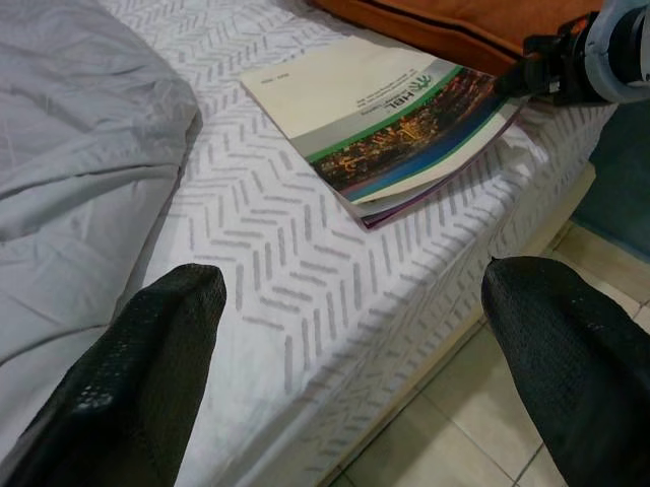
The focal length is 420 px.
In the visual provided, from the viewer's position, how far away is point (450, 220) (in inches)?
14.83

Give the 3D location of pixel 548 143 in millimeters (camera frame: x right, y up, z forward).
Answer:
(233, 106, 433)

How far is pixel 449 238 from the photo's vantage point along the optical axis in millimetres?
368

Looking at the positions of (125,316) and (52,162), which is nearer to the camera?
(125,316)

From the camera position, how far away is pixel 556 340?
7.1 centimetres

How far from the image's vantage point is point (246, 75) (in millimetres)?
510

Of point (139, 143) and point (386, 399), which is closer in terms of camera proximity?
point (139, 143)

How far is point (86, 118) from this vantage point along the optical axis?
412mm

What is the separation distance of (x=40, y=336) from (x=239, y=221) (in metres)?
0.17

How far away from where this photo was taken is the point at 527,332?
0.264 feet

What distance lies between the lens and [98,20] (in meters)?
0.57

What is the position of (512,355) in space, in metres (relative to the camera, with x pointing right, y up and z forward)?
(0.039, -0.024, 0.087)

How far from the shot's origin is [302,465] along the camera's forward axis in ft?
1.19

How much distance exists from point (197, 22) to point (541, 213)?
1.818 feet

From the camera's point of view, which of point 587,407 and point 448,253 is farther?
point 448,253

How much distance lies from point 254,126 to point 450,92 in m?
0.22

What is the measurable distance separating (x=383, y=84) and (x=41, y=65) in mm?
405

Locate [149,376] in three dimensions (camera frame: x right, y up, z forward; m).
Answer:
(-0.027, -0.020, 0.061)

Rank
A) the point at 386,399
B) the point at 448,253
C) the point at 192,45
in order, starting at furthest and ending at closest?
the point at 192,45 > the point at 386,399 > the point at 448,253

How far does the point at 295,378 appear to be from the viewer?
30.0 cm

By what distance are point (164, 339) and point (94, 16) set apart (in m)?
0.69

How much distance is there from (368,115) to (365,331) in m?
0.24

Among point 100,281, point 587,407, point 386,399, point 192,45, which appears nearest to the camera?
point 587,407
